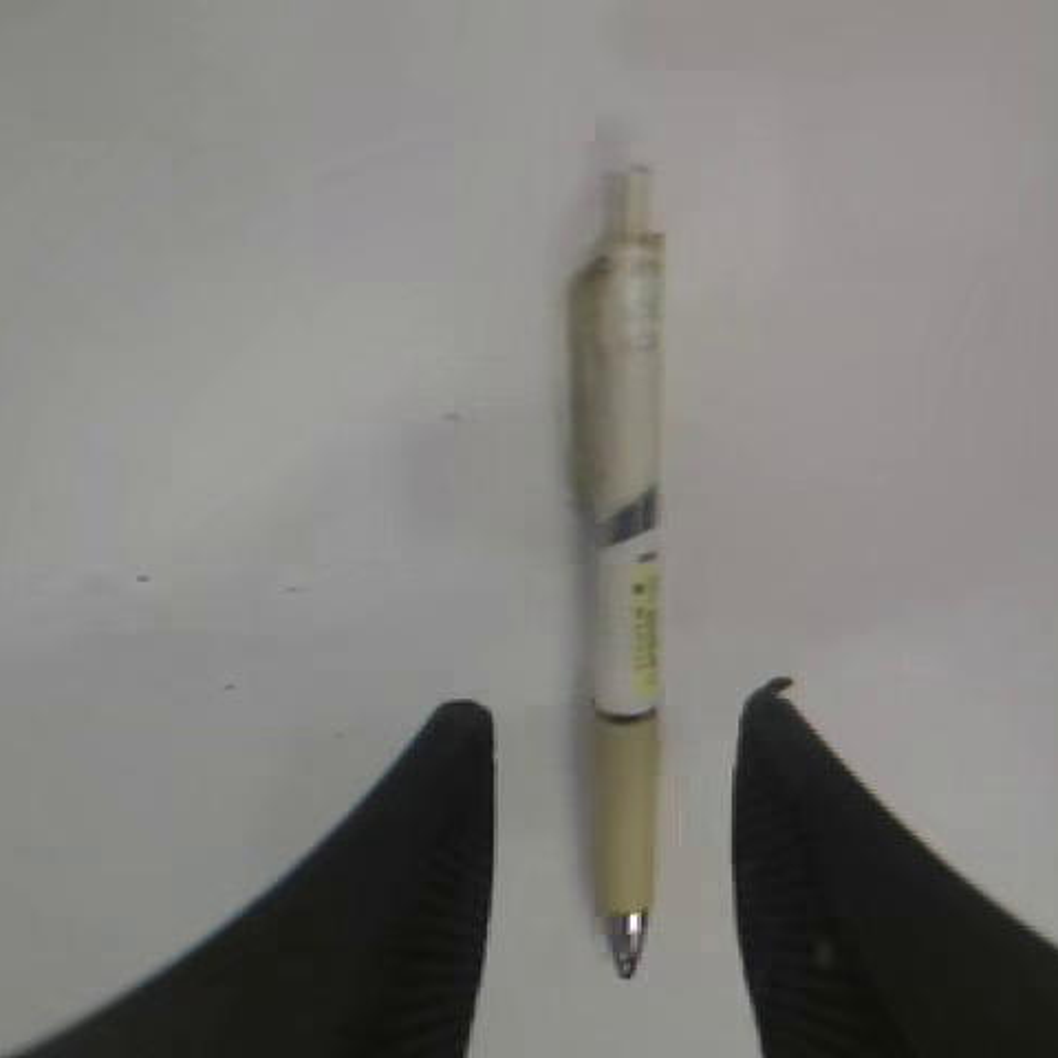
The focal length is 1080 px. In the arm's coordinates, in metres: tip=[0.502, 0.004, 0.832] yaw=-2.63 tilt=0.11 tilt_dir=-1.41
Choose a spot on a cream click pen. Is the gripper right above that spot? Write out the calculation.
Cream click pen: at (629, 594)
Where the gripper would land: (595, 577)
Gap right in the picture: about 0.006 m
Gap up in the picture: about -0.003 m
Picture right, in the arm's axes = (cos(yaw), sin(yaw)) = (cos(-2.63), sin(-2.63)) = (-0.872, -0.490)
Picture up, in the arm's axes = (-sin(yaw), cos(yaw)) = (0.490, -0.872)
Move = gap right * picture right + gap up * picture up = 0.006 * (-0.872, -0.490) + (-0.003) * (0.490, -0.872) = (-0.007, 0.000) m
New position = tip + move = (0.502, 0.004) + (-0.007, 0.000) = (0.495, 0.004) m
Length of the move = sqrt((-0.007)^2 + 0.000^2) = 0.007 m
Lined up (within 0.02 m)? 0.007 < 0.02, so yes
